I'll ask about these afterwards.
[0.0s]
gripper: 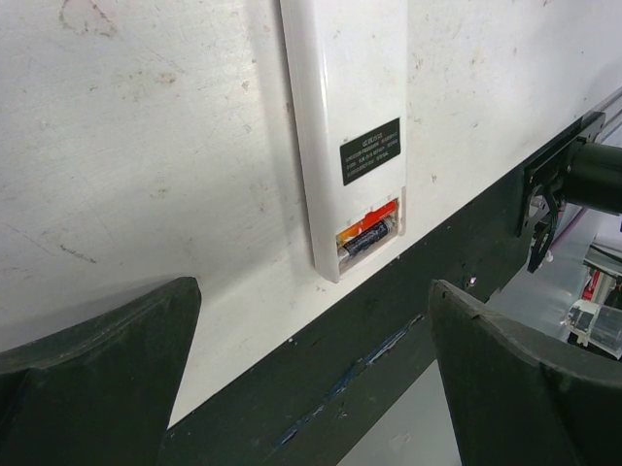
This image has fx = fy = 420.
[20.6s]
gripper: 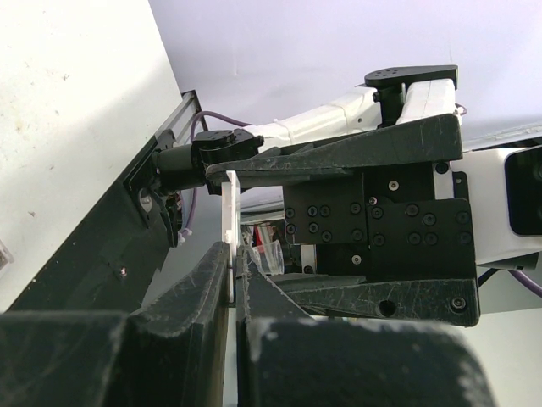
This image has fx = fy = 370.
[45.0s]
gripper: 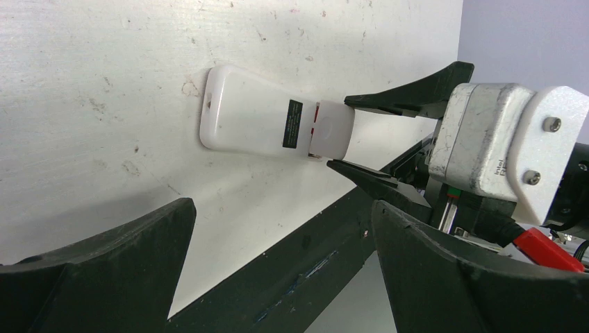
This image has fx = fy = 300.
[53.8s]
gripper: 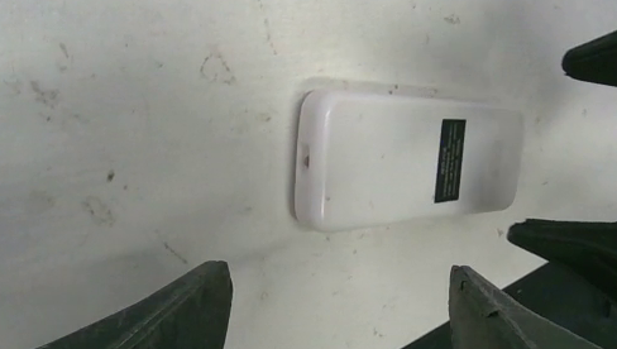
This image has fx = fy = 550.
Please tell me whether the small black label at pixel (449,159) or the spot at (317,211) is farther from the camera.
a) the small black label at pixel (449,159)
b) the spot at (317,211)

a

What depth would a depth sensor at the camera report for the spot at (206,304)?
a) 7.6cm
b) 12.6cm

b

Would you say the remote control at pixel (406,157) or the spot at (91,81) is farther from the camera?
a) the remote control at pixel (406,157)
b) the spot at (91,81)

a

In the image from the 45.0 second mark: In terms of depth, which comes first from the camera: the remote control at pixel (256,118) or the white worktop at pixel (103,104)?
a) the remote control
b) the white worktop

b

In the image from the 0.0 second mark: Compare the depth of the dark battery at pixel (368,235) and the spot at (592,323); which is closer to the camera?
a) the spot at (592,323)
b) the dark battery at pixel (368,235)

b

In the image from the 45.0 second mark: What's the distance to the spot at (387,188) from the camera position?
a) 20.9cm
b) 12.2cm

a

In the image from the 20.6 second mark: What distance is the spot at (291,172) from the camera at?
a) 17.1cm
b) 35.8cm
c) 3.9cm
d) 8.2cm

a

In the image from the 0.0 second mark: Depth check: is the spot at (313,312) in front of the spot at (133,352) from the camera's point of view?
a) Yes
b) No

b

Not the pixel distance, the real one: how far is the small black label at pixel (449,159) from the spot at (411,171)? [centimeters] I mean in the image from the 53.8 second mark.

2.5cm

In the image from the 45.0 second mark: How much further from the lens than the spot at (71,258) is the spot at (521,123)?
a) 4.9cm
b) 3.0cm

b

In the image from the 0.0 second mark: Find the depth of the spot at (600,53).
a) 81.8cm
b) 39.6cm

b

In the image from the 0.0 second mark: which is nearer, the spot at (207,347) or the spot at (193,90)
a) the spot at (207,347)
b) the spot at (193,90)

b

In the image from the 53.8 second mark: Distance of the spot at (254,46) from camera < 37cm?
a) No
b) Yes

b

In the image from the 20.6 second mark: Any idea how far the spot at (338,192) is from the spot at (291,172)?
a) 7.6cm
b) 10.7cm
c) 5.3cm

c

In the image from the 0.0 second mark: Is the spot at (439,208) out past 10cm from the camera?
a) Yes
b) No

a

